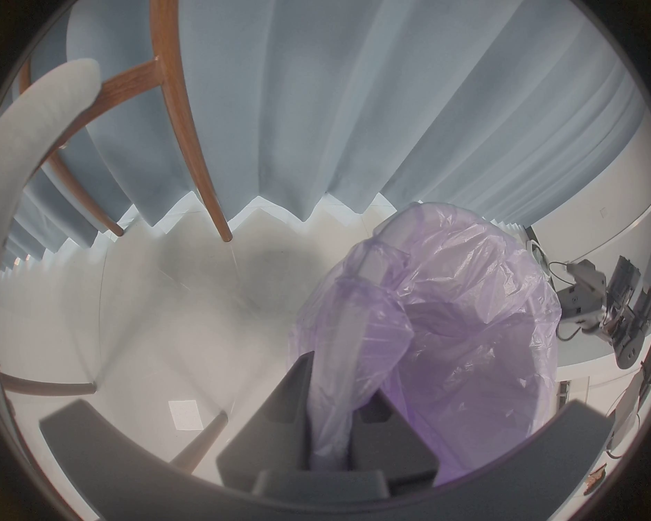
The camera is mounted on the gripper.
> i need the depth for the surface at (241, 273)
I need it in inches. Roughly is fine.
16 inches
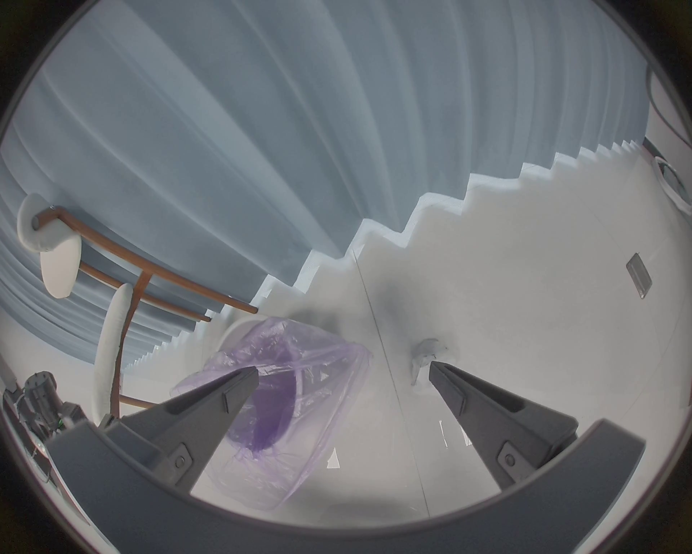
> i need the depth for the surface at (270, 135)
I need it in inches. Roughly is fine.
10 inches
